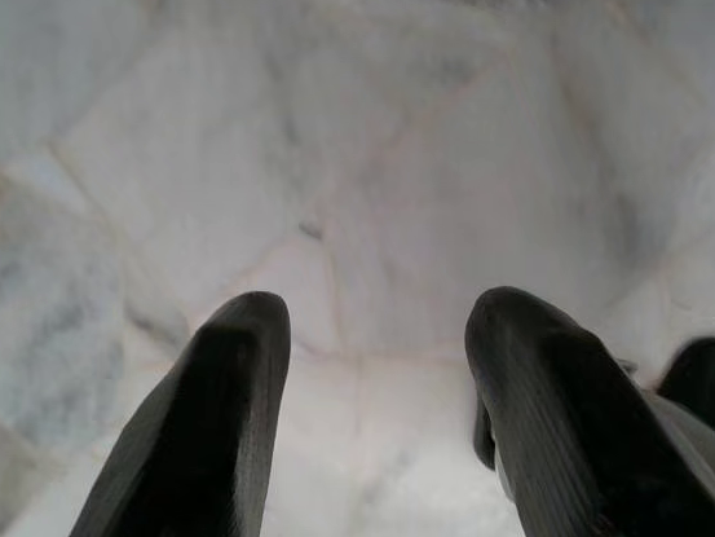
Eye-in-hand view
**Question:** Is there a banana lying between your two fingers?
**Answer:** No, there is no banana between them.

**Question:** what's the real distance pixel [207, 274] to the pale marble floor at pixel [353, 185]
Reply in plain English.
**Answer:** Looks like 22.5 cm.

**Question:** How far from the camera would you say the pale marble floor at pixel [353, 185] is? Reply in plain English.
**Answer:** Maybe 66.1 cm.

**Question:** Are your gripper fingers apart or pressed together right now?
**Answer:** Spread apart

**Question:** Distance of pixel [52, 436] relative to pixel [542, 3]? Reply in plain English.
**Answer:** That's roughly 87.5 cm.

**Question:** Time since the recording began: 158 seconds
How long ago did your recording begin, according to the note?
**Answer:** Your recording began 158 seconds ago.

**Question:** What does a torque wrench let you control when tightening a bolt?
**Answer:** How tightly it is turned

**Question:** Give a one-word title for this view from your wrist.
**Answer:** Marble

